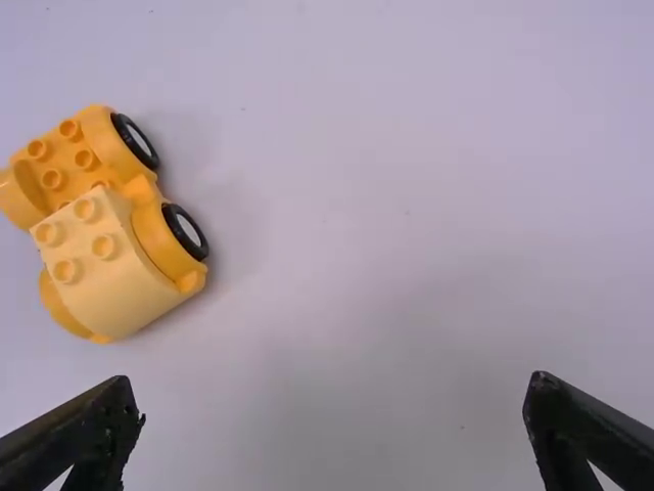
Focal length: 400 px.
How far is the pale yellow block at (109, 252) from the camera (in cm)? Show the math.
Real span ≈ 5.2 cm
Endpoints: (76, 201), (152, 319)
Apparent span = √((152 − 76)² + (319 − 201)²) = 140 px
Depth = focal length × real span ÷ apparent span = 400 × 5.2 ÷ 140 = 14.9 cm
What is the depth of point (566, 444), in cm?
8.0
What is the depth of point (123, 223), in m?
0.144
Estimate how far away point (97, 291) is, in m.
0.141
